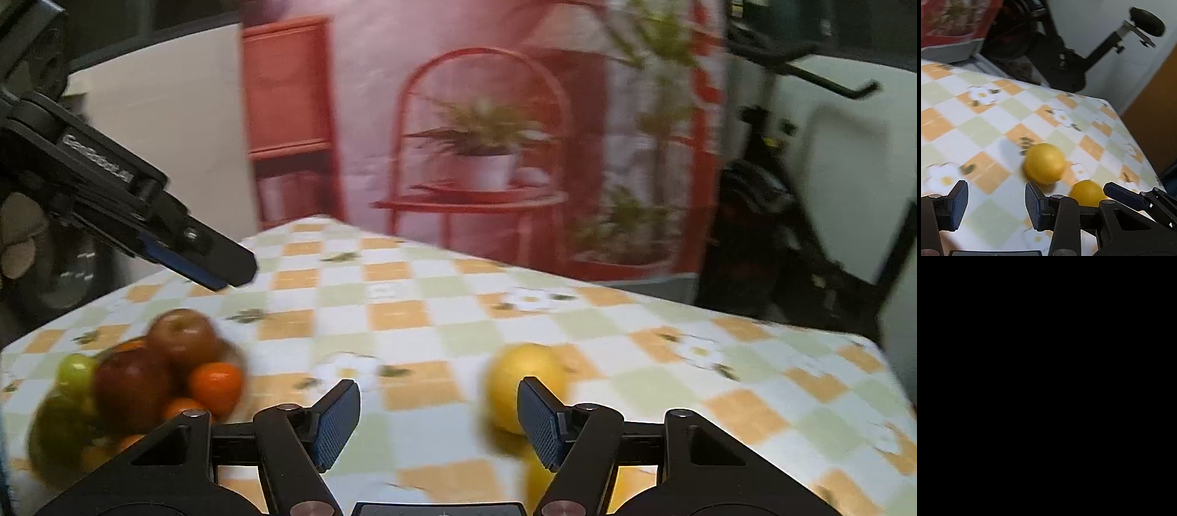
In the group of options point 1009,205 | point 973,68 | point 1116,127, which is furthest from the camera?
point 973,68

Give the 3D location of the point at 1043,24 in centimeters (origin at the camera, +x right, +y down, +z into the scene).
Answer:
(-0.8, -58.2, 123.2)

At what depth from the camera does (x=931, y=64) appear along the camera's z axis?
1.332ft

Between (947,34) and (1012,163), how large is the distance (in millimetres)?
929

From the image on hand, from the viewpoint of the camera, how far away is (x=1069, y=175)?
1.251 ft

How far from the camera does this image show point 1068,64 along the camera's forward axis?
1.278 m

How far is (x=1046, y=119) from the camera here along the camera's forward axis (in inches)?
18.20

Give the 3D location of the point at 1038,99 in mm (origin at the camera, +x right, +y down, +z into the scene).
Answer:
(-23, -61, 503)

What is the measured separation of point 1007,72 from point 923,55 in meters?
0.595

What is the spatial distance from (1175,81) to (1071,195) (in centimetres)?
72.4

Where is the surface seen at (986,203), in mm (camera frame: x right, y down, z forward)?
(-74, 93, 267)

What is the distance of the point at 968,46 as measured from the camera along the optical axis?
1.202 m

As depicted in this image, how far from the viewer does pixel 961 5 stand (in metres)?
0.928

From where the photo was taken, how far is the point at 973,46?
49.03 inches

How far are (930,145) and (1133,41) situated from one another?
1.357 m

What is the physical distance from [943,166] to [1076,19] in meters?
1.372

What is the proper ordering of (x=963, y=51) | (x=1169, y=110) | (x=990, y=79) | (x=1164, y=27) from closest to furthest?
(x=990, y=79), (x=1169, y=110), (x=1164, y=27), (x=963, y=51)

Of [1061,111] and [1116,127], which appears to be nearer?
[1061,111]

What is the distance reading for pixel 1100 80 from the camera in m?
1.490

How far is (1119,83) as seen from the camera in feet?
4.753

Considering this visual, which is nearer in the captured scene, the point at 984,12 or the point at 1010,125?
the point at 1010,125

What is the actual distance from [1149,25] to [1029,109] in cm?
85.5

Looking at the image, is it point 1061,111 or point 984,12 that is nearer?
point 1061,111
